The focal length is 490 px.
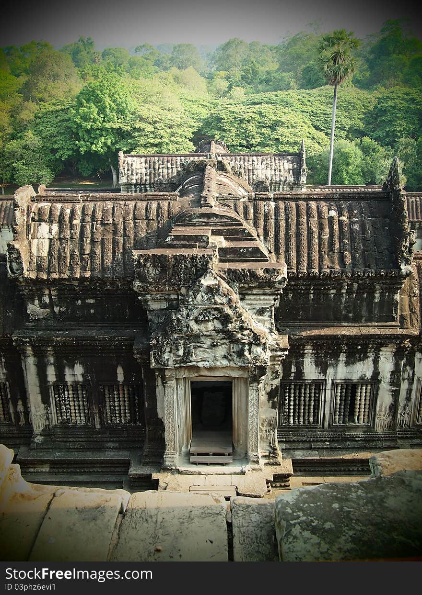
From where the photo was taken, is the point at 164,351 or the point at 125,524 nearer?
the point at 125,524

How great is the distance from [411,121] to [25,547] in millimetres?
50930

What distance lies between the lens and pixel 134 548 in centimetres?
380

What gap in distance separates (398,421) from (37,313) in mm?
8639

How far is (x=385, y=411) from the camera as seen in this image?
37.0 ft

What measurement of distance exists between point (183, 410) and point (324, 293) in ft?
12.9

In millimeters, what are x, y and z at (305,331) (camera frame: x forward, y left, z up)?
(10609, -2048, -747)

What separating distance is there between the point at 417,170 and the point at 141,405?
38669mm

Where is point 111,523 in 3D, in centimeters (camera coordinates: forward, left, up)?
(393, 80, -181)

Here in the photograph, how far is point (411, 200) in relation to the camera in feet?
85.1

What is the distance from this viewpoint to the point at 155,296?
9508mm

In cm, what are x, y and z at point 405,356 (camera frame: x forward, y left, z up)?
(1098, -436, -132)

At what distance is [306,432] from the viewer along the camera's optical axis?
451 inches

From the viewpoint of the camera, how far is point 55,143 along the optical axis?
141ft

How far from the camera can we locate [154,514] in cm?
424

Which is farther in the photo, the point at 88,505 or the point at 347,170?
the point at 347,170

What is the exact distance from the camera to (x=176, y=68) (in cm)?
6856

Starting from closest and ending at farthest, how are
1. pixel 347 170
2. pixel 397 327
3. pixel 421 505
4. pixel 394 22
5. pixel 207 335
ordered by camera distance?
pixel 421 505 → pixel 394 22 → pixel 207 335 → pixel 397 327 → pixel 347 170

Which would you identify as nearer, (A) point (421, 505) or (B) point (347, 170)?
(A) point (421, 505)

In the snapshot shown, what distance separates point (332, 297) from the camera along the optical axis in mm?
10766

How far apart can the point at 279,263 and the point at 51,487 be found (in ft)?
20.3

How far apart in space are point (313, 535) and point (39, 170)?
43.7 metres

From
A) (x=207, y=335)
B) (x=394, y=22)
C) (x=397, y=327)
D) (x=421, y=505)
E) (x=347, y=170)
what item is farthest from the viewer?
(x=347, y=170)
